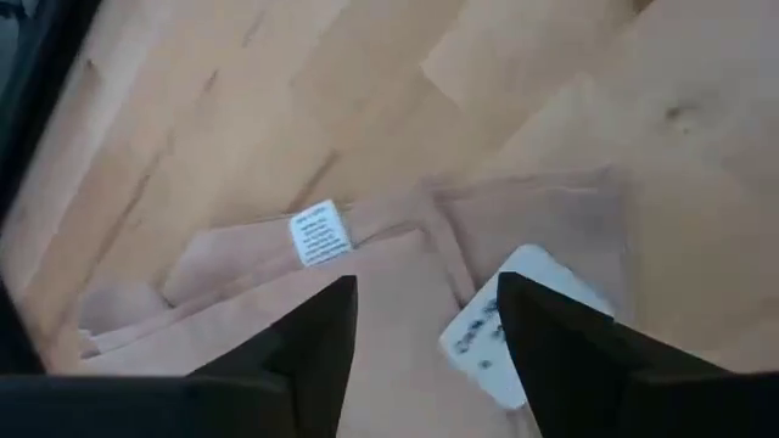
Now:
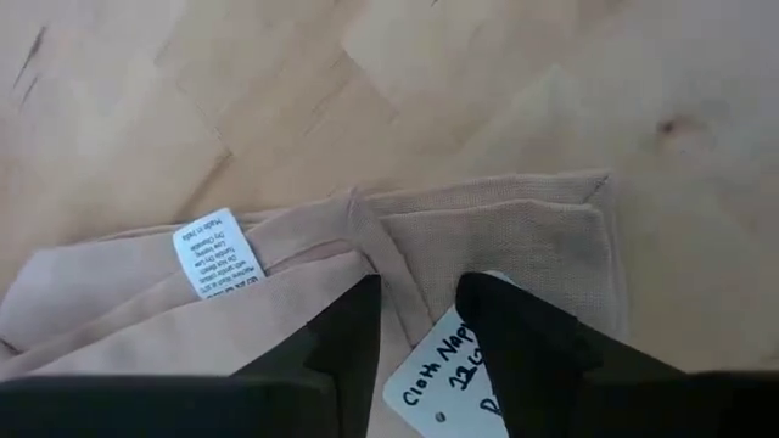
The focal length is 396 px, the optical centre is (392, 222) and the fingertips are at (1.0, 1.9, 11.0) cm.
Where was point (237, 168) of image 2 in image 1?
[341, 163]
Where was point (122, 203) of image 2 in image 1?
[257, 192]
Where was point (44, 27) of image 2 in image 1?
[216, 72]
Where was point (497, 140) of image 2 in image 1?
[536, 131]
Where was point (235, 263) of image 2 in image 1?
[333, 240]
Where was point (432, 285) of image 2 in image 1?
[478, 254]
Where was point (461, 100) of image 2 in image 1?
[509, 103]
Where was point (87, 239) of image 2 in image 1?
[231, 224]
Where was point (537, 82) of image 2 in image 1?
[567, 86]
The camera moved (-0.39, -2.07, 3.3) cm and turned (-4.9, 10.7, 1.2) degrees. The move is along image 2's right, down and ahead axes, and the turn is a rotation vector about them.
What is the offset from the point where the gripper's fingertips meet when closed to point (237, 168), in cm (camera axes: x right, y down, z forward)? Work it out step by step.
In image 1: (341, 163)
Lens distortion: small
Corrected for the turn = (341, 163) rotated by (4.9, -10.7, -1.2) degrees = (260, 126)
Disparity in y = 126 - 168 = -42 px
Pixels from centre = 126 - 222 = -96 px
Depth = (focal length * move down - pixels from centre * move ahead) / disparity = (396 * (-2.07) - (-96) * 3.3) / (-42) = (-819.72 - (-316.8)) / (-42) = -502.92 / (-42) = 12.0 cm
Right of the camera = (x - centre x) * depth / focal length = (237 - 392) * 12.0 / 396 = -4.7 cm
Down from the camera = (y - centre y) * depth / focal length = (168 - 222) * 12.0 / 396 = -1.6 cm
From the fingertips = (right, down, depth) - fingertips = (-4.7, -1.6, 12.0) - (1.0, 1.9, 11.0) = (-5.7, -3.5, 1.0) cm
Between the fingers? no
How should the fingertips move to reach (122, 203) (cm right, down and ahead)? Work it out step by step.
In image 1: (257, 192)
Lens distortion: small
Corrected for the turn = (257, 192) rotated by (4.9, -10.7, -1.2) degrees = (165, 157)
Disparity in y = 157 - 203 = -46 px
Pixels from centre = 157 - 222 = -65 px
Depth = (focal length * move down - pixels from centre * move ahead) / disparity = (396 * (-2.07) - (-65) * 3.3) / (-46) = (-819.72 - (-214.5)) / (-46) = -605.22 / (-46) = 13.2 cm
Right of the camera = (x - centre x) * depth / focal length = (122 - 392) * 13.2 / 396 = -9.0 cm
Down from the camera = (y - centre y) * depth / focal length = (203 - 222) * 13.2 / 396 = -0.6 cm
From the fingertips = (right, down, depth) - fingertips = (-9.0, -0.6, 13.2) - (1.0, 1.9, 11.0) = (-10.0, -2.5, 2.2) cm
Between the fingers? no
